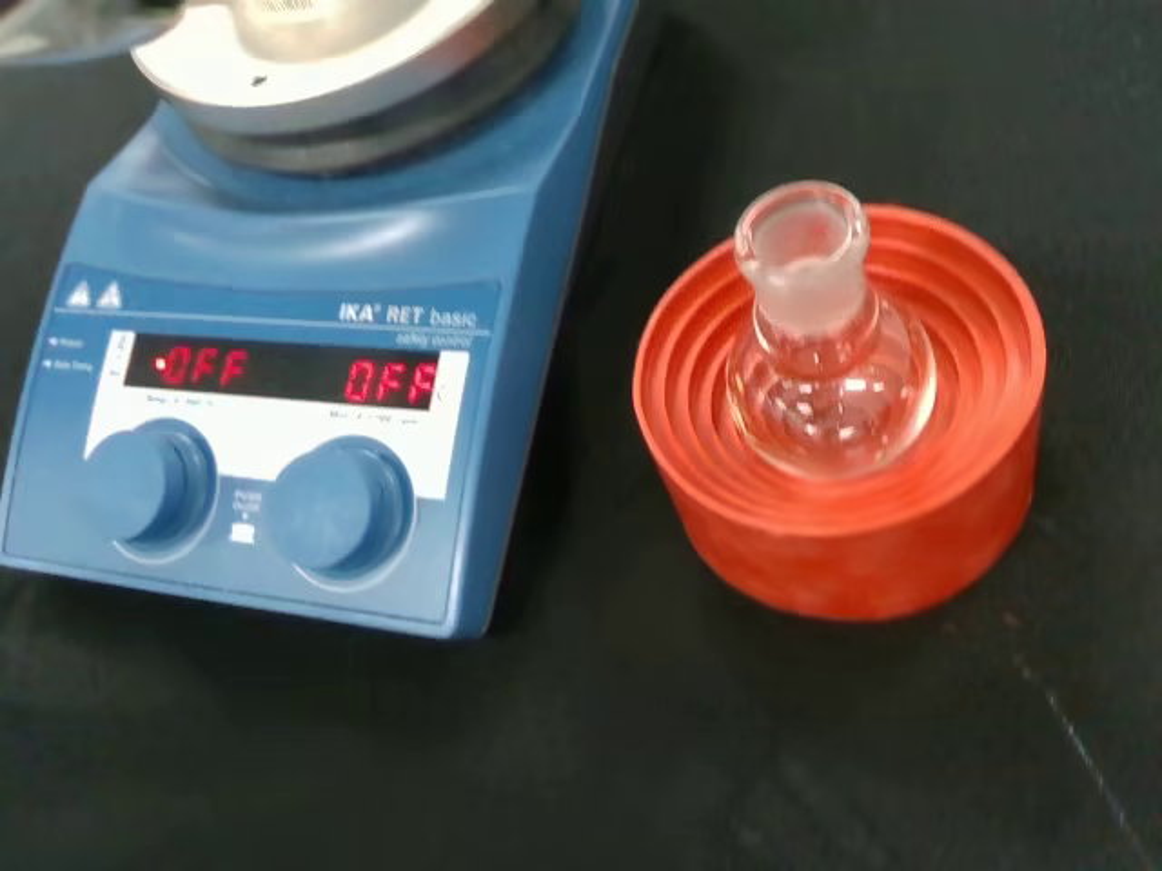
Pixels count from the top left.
In reality, the round-bottom flask at 832,363 is 4 centimetres wide.
The estimated depth of the round-bottom flask at 832,363 from the camera is 25 centimetres.
